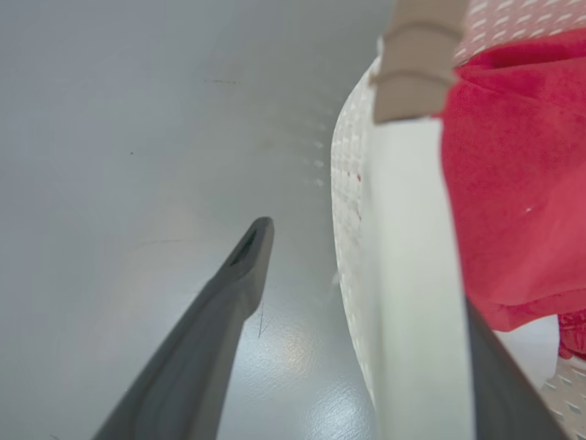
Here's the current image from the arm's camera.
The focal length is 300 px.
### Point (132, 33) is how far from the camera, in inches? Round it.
Maybe 7in.

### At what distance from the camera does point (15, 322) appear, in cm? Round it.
It's about 19cm away.

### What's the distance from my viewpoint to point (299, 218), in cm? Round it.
It's 20cm away.

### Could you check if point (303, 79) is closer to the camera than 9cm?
No

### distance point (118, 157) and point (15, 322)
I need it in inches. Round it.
My estimate is 5in.

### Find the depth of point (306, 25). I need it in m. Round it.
0.18m.

